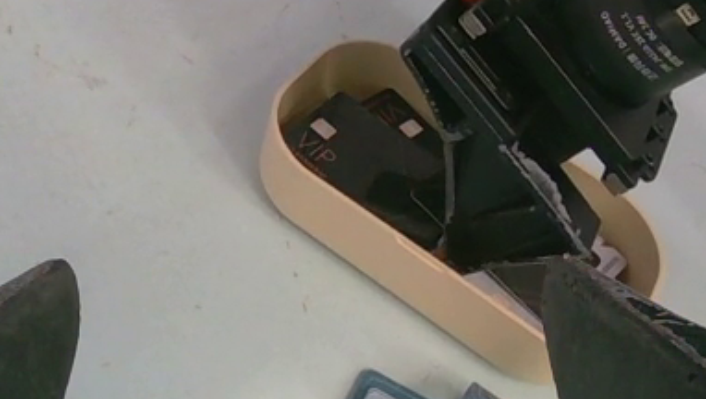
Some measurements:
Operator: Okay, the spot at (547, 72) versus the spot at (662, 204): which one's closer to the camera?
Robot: Pretty sure it's the spot at (547, 72).
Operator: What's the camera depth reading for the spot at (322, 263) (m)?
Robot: Estimated at 0.364 metres.
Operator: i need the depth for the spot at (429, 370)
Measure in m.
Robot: About 0.350 metres.
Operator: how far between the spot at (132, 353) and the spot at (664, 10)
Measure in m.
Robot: It comes to 0.230 metres.
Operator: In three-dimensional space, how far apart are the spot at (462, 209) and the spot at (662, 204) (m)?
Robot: It's about 0.182 metres.
